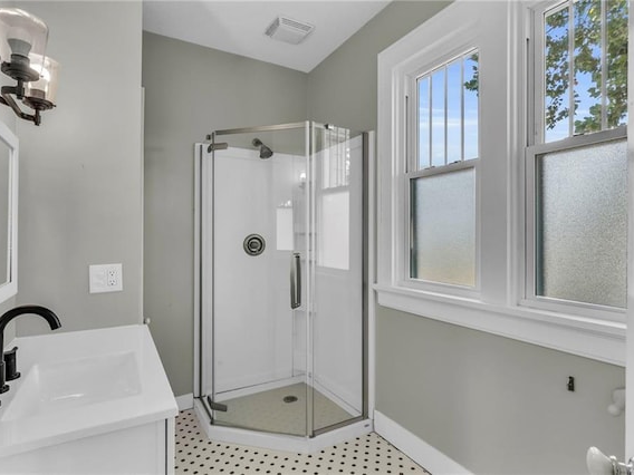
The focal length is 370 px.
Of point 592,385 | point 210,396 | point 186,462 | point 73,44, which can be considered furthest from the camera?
point 210,396

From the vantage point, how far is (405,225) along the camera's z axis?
2.16 metres

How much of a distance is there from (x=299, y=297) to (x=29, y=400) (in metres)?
1.42

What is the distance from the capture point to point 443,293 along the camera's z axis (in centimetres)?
191

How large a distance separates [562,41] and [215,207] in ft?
6.82

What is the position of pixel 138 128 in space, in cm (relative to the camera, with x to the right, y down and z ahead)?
(-87, -53, 184)

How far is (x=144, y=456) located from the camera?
0.95m

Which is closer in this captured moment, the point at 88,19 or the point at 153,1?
the point at 88,19

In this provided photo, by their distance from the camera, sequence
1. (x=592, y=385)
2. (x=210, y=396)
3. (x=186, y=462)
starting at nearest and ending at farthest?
(x=592, y=385) < (x=186, y=462) < (x=210, y=396)

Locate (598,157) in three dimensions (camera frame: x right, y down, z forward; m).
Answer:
(1.02, -0.29, 1.32)

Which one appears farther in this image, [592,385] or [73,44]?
[73,44]

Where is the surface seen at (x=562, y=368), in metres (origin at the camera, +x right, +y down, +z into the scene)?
(0.91, 0.49, 1.35)

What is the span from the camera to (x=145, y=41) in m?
2.55

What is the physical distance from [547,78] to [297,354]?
1.97 metres

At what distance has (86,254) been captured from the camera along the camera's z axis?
1719 mm

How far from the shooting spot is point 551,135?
1.47m

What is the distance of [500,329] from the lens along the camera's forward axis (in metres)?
1.55

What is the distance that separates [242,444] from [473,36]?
252 cm

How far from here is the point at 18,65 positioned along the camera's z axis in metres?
1.18

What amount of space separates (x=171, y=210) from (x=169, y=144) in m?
0.46

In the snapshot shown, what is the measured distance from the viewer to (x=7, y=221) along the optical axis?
1380 mm

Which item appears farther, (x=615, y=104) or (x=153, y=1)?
(x=153, y=1)

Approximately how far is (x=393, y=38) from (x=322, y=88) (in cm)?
87
